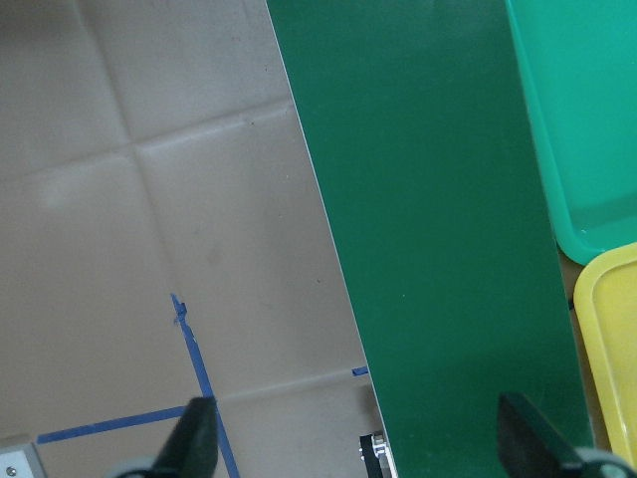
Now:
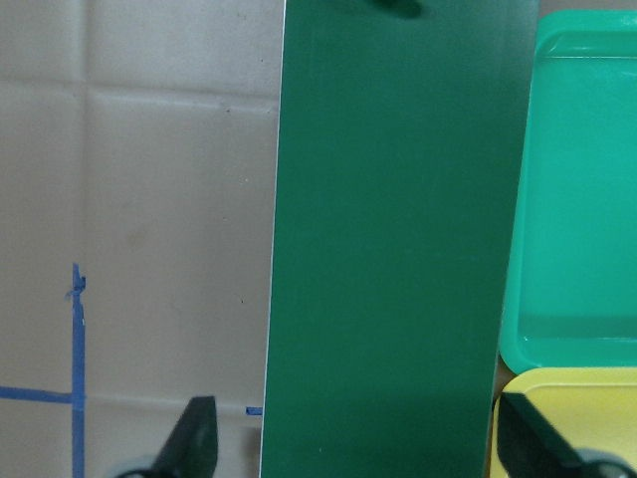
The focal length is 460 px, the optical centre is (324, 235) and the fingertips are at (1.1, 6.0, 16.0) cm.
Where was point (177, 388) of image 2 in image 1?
[289, 372]
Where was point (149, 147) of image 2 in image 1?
[199, 177]
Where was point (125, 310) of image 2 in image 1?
[225, 319]
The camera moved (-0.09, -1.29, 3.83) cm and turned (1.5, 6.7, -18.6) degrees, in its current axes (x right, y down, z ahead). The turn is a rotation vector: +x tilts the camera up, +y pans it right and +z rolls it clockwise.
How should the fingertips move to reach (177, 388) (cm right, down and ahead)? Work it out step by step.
Same point in image 1: (289, 372)
Lens distortion: small
With the camera's turn undone = (289, 372) rotated by (-1.5, -6.7, 18.6) degrees = (189, 360)
Parallax in y = 360 - 388 = -28 px
Pixels from centre = 360 - 235 = 125 px
Depth = (focal length * move down - pixels from centre * move ahead) / parallax = (460 * (-1.29) - 125 * 3.83) / (-28) = (-593.4 - 478.75) / (-28) = -1072.15 / (-28) = 38.3 cm
Right of the camera = (x - centre x) * depth / focal length = (177 - 324) * 38.3 / 460 = -12.2 cm
Down from the camera = (y - centre y) * depth / focal length = (388 - 235) * 38.3 / 460 = 12.7 cm
From the fingertips = (right, down, depth) - fingertips = (-12.2, 12.7, 38.3) - (1.1, 6.0, 16.0) = (-13.3, 6.7, 22.3) cm
Between the fingers? no
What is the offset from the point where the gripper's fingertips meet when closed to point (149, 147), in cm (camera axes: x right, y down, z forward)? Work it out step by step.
Same point in image 1: (199, 177)
Lens distortion: small
With the camera's turn undone = (199, 177) rotated by (-1.5, -6.7, 18.6) degrees = (165, 140)
Parallax in x = 165 - 149 = 16 px
Pixels from centre = 165 - 324 = -159 px
Depth = (focal length * move right - pixels from centre * move ahead) / parallax = (460 * (-0.09) - (-159) * 3.83) / 16 = (-41.4 - (-608.97)) / 16 = 567.57 / 16 = 35.5 cm
Right of the camera = (x - centre x) * depth / focal length = (149 - 324) * 35.5 / 460 = -13.5 cm
Down from the camera = (y - centre y) * depth / focal length = (147 - 235) * 35.5 / 460 = -6.8 cm
From the fingertips = (right, down, depth) - fingertips = (-13.5, -6.8, 35.5) - (1.1, 6.0, 16.0) = (-14.6, -12.8, 19.5) cm
Between the fingers? no
